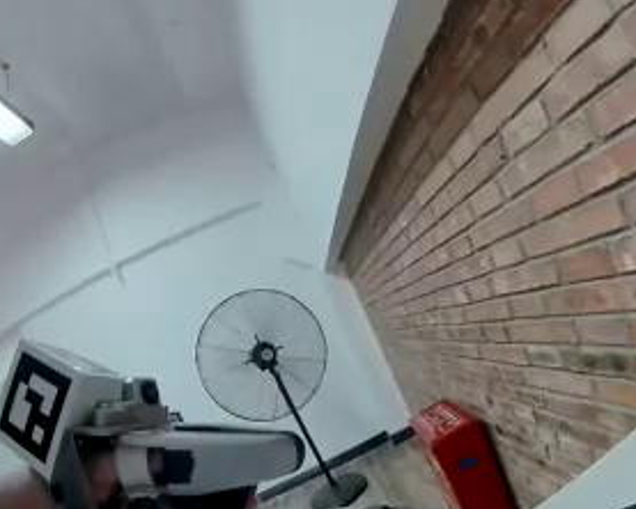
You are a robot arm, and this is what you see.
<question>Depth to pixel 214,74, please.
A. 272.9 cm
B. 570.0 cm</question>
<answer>A. 272.9 cm</answer>
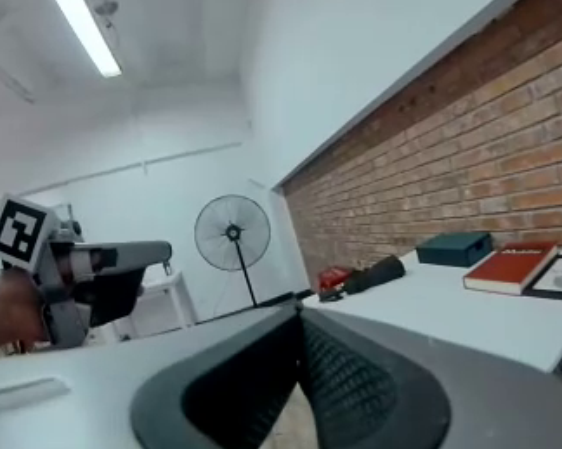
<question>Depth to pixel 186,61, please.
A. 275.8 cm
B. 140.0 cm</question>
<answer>A. 275.8 cm</answer>
